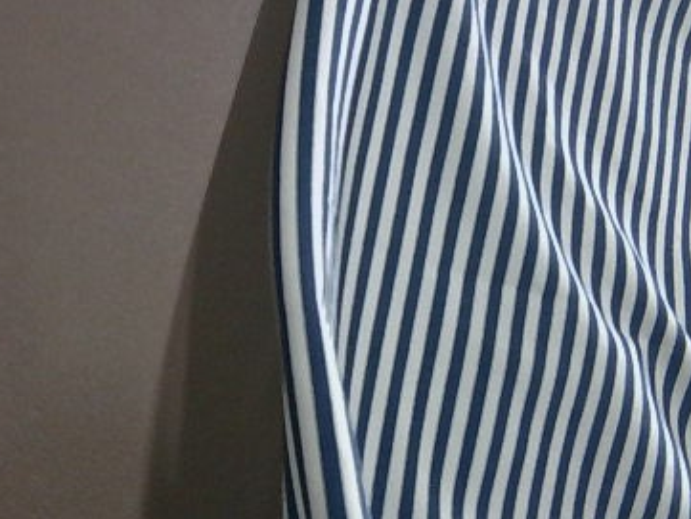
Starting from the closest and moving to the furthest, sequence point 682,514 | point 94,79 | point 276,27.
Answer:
point 94,79 < point 276,27 < point 682,514

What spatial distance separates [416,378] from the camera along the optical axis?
0.194 meters

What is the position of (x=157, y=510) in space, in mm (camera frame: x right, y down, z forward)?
(-35, 46, 162)

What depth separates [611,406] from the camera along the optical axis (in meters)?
0.210

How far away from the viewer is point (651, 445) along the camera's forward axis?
21.4 centimetres

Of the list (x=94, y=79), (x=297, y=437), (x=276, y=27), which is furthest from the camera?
(x=276, y=27)

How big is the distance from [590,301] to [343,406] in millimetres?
83

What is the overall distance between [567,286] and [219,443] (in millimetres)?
89

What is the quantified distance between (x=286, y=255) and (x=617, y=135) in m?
0.113

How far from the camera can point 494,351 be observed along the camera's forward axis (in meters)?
0.202

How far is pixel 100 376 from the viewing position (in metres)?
0.161

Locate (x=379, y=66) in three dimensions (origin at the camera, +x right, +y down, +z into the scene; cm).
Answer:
(0.8, -4.3, 20.1)

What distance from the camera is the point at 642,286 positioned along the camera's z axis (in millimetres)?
224

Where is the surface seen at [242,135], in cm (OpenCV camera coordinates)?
(-2.1, -2.6, 18.4)

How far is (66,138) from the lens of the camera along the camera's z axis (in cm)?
16.6

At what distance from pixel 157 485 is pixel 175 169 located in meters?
0.061

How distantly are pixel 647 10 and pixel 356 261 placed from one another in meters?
0.125

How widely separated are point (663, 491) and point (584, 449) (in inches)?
0.93

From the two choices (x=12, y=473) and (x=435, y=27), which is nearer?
(x=12, y=473)

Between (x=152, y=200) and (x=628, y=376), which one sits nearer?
(x=152, y=200)

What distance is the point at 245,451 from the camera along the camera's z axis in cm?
17.3

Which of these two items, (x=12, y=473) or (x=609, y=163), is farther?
(x=609, y=163)

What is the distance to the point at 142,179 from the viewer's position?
0.172m
